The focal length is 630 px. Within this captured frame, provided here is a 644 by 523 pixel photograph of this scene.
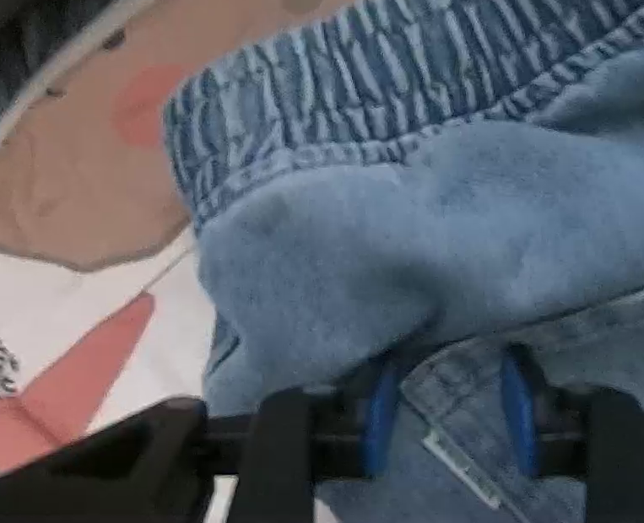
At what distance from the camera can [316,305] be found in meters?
0.140

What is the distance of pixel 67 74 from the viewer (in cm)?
24.9

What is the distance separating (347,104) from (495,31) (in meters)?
0.042

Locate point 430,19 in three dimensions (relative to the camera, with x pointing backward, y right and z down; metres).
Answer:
(-0.150, 0.027, -0.062)

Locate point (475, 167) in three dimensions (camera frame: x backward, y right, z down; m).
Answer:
(-0.141, 0.035, -0.022)

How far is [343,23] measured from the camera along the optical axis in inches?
6.06

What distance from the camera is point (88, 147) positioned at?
245 mm

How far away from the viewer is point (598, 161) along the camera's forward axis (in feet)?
0.448

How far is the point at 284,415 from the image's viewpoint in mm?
95

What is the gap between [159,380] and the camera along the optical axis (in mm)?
212

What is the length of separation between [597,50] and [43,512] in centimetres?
14.7

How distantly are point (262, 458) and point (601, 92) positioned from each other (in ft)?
0.374

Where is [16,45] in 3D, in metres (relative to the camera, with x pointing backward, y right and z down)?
(-0.253, -0.145, -0.094)

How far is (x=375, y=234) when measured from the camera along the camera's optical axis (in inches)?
5.29

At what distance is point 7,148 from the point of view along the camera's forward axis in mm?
250
